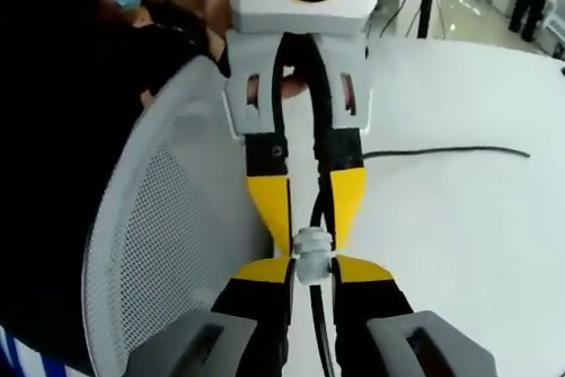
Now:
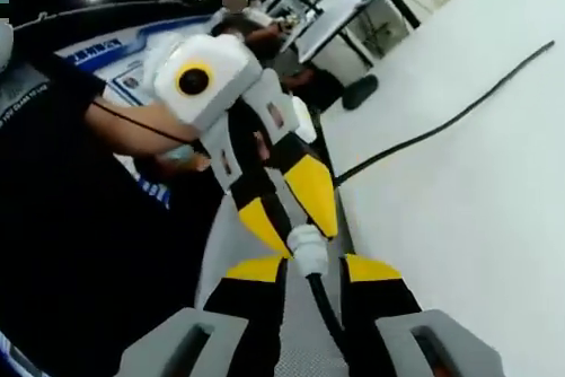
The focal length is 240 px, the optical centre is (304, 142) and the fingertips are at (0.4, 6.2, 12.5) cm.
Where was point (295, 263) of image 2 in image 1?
[308, 271]
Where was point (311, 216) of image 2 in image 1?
[335, 226]
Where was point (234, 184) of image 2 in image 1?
[256, 134]
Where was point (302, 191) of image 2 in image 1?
[341, 199]
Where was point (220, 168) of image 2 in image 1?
[241, 95]
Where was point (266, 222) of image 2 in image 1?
[283, 211]
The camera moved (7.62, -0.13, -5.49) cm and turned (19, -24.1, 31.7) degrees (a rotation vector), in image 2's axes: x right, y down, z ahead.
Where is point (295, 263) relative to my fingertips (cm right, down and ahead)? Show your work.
Match in image 1: (308, 271)
Lens distortion: noticeable, but triangulation still works here
Without the rotation = (308, 271) rotated by (-19, 24.1, -31.7) degrees = (572, 372)
Parallax in x = 572 − 295 = 277 px
Pixels from centre = 572 − 304 = 268 px
Depth = (focal length × move right − pixels from centre × move ahead) ÷ parallax = (240 × 7.62 − 268 × (-5.49)) ÷ 277 = (1828.8 − (-1471.32)) ÷ 277 = 3300.12 ÷ 277 = 11.9 cm
Right of the camera ≈ -0.5 cm
Down from the camera ≈ 6.6 cm
From the fingertips = (right, down, depth) − fingertips = (-0.5, 6.6, 11.9) − (0.4, 6.2, 12.5) = (-0.9, 0.4, -0.6) cm
Between the fingers? yes
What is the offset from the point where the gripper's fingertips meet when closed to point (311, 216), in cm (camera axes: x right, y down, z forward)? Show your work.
Match in image 1: (335, 226)
Lens distortion: small
Without the rotation = (335, 226) rotated by (-19, 24.1, -31.7) degrees = (557, 282)
Parallax in x = 557 − 311 = 246 px
Pixels from centre = 557 − 304 = 253 px
Depth = (focal length × move right − pixels from centre × move ahead) ÷ parallax = (240 × 7.62 − 253 × (-5.49)) ÷ 246 = (1828.8 − (-1388.97)) ÷ 246 = 3217.77 ÷ 246 = 13.1 cm
Right of the camera ≈ 0.4 cm
Down from the camera ≈ 4.2 cm
From the fingertips = (right, down, depth) − fingertips = (0.4, 4.2, 13.1) − (0.4, 6.2, 12.5) = (0.0, -2.0, 0.6) cm
Between the fingers? no
